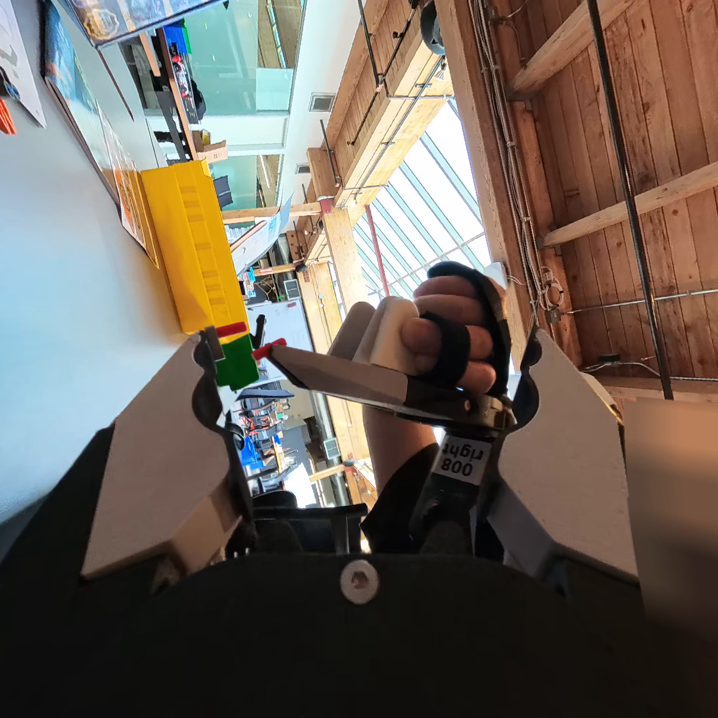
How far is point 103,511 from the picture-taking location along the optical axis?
0.066 meters

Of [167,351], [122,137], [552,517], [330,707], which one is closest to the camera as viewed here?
[330,707]

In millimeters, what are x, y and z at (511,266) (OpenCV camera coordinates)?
(1252, -764, 2665)

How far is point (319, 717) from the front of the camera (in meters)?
0.040

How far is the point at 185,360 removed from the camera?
10.8 centimetres

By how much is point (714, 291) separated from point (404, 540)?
2.752 metres

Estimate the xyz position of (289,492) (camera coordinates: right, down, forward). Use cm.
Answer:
(-23.2, 44.8, 114.3)

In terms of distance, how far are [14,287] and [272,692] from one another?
8.45 inches

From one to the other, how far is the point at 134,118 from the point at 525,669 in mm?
833

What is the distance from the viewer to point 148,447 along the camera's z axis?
0.079 metres

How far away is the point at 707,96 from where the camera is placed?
1.745 metres

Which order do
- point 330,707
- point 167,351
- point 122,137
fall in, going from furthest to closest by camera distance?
1. point 122,137
2. point 167,351
3. point 330,707

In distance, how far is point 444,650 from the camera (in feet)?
0.145

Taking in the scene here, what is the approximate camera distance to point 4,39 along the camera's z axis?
0.210 m

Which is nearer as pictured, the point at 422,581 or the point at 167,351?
the point at 422,581

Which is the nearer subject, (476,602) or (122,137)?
(476,602)

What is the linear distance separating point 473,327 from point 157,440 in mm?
168

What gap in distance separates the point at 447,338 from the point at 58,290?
0.763ft

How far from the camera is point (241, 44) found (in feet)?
14.188

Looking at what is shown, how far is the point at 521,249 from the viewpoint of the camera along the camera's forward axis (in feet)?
8.832

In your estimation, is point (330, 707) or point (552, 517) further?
point (552, 517)

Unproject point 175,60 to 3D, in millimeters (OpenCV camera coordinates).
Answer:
(-1139, -1862, 2057)

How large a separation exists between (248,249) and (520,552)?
157.2cm
